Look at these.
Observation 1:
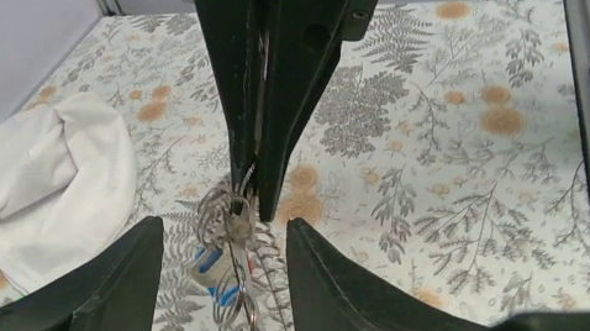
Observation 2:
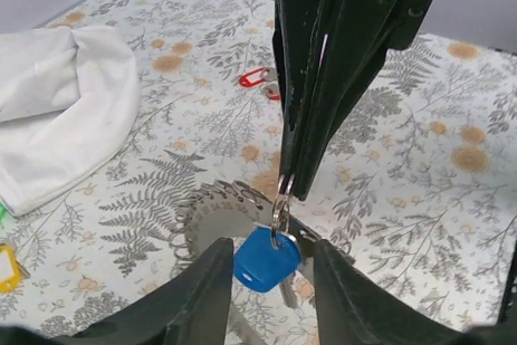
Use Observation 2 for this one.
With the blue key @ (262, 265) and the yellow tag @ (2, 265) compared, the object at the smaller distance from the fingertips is the blue key.
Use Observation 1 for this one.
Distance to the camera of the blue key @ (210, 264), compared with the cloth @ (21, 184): closer.
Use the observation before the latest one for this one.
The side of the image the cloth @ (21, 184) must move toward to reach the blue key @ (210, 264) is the right.
